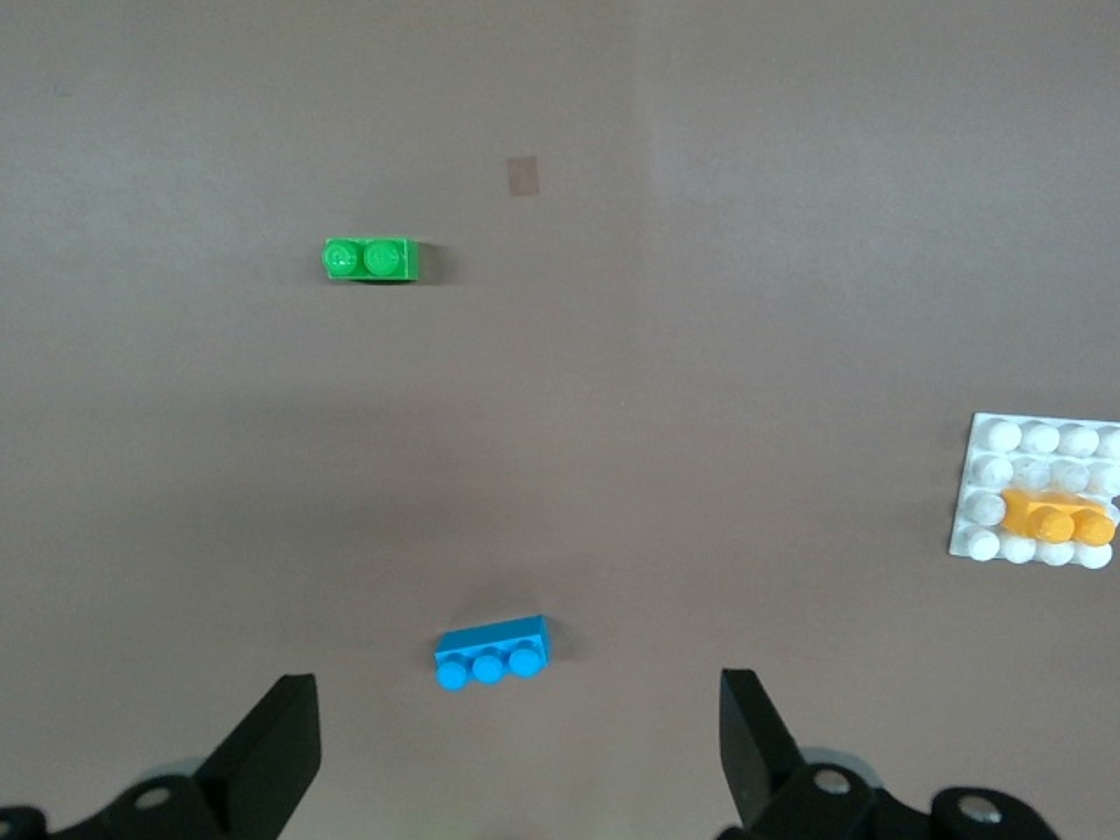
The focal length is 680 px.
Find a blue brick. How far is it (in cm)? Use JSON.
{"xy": [492, 650], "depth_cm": 58.0}
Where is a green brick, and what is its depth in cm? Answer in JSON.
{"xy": [371, 261], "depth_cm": 50.6}
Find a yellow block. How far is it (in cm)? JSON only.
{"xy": [1054, 518], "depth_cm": 52.7}
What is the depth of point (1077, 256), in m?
0.541
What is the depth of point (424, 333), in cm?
56.7
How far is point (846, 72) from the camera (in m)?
0.520
